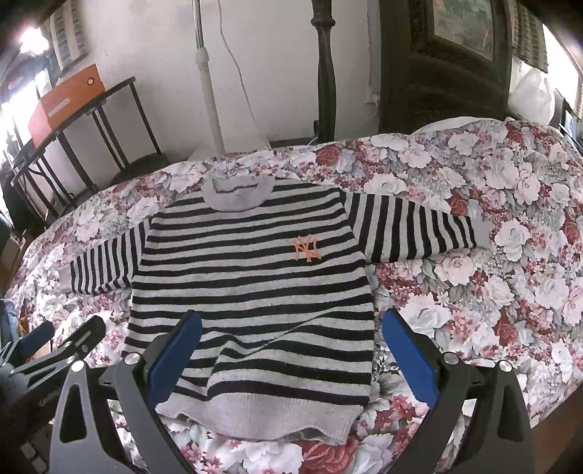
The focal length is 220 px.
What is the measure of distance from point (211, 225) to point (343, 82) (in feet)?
2.39

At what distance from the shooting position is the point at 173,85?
23.10 inches

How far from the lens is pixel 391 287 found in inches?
12.04

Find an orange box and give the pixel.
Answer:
(62, 102)

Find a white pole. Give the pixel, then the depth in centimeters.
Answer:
(207, 84), 48.5 centimeters

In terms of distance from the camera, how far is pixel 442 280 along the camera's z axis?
298 mm

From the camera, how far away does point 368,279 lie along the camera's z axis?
323 mm

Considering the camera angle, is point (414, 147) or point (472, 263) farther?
point (414, 147)

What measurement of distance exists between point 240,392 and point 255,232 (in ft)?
0.86

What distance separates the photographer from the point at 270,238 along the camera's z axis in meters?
0.38

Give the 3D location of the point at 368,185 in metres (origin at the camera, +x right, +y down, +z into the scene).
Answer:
(0.155, -0.129, 0.422)

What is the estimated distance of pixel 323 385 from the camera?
20.4 cm

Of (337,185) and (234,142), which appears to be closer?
(337,185)

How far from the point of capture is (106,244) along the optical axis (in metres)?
0.39

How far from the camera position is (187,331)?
0.09m

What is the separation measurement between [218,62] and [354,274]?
0.83 meters

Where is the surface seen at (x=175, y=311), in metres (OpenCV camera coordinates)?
(-0.183, 0.097, 0.315)

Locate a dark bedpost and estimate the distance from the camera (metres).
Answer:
[326,73], 0.460 metres

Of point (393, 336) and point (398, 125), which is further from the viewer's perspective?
point (398, 125)

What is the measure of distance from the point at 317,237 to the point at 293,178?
147mm
